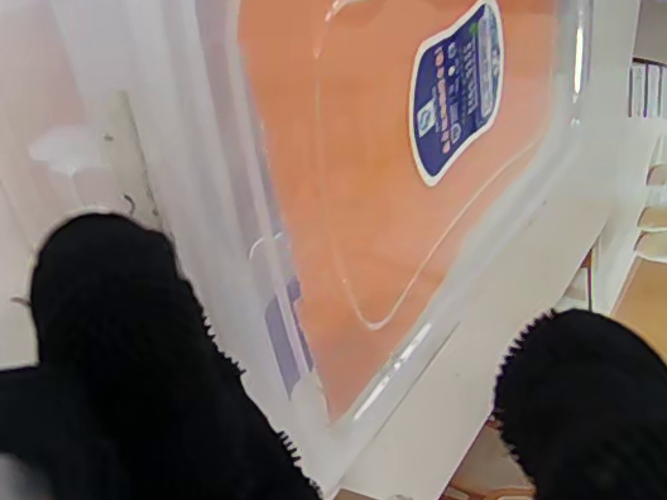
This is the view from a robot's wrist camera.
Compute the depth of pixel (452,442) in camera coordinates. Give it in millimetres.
510 mm or so.

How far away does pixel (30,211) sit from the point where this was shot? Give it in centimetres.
About 17.3 cm.

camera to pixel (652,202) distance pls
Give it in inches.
Looks like 34.6 in.

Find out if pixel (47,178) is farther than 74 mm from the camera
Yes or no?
Yes.

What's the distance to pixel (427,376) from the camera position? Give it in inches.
Around 17.4 in.

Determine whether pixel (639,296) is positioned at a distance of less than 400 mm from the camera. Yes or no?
No.

